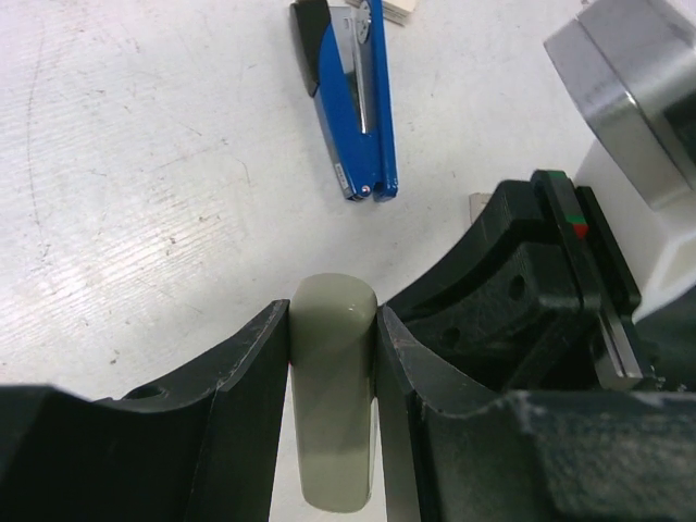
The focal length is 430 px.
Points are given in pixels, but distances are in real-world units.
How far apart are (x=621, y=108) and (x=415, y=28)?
30.9cm

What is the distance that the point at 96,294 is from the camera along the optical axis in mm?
268

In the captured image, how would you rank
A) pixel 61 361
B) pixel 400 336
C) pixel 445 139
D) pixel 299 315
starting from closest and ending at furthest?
pixel 400 336, pixel 299 315, pixel 61 361, pixel 445 139

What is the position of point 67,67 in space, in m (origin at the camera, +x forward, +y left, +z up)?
(0.267, 0.175, 0.125)

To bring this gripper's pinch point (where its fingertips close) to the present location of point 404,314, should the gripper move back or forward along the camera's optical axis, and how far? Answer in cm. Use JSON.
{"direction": "forward", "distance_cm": 2.4}

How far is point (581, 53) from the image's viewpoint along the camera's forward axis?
0.099m

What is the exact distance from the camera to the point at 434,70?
355 mm

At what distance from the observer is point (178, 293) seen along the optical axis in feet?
0.933

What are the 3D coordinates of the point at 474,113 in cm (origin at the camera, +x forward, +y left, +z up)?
(36.7, -11.1, 13.1)

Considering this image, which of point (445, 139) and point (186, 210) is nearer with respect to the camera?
point (186, 210)

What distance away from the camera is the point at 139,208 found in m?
0.278

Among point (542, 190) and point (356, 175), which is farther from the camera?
point (356, 175)

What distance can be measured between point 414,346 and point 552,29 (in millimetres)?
424

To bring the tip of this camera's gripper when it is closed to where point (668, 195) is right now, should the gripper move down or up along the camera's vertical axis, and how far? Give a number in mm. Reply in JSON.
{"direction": "up", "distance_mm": 34}

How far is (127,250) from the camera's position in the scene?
275mm

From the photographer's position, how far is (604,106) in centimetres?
8.9

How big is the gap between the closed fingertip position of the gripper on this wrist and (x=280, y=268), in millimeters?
164

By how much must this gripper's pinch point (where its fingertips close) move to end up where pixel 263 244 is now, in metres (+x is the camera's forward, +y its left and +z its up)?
(0.155, 0.053, 0.033)

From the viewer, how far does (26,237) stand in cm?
25.7

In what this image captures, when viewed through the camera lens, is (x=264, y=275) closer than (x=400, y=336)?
No

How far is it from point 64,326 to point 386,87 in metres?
0.264

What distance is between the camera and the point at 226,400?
0.237 ft

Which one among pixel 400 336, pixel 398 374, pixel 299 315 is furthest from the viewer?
pixel 299 315

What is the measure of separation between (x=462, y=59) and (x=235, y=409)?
14.66 inches

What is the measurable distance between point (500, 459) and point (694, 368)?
0.144 metres

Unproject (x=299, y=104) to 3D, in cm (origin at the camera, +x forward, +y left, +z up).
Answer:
(31.6, 3.4, 11.9)

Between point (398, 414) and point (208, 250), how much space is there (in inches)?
9.51
